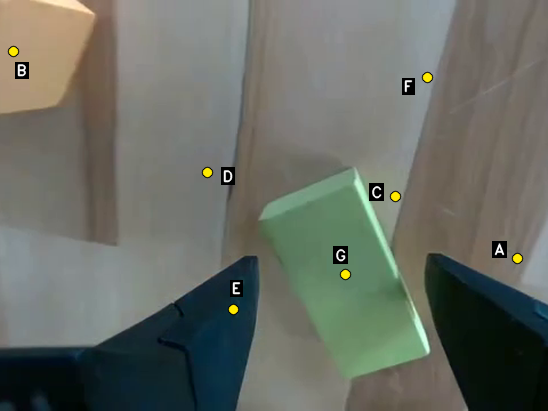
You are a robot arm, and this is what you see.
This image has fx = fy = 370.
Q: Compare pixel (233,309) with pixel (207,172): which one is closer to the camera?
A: pixel (233,309)
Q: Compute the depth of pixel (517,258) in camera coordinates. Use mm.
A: 113 mm
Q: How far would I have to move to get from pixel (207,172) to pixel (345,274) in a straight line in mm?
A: 53 mm
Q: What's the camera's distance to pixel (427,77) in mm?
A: 99 mm
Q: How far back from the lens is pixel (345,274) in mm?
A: 103 mm
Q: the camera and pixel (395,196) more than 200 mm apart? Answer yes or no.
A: no
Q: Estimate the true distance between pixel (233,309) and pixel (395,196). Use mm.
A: 61 mm
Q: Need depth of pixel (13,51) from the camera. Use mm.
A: 91 mm
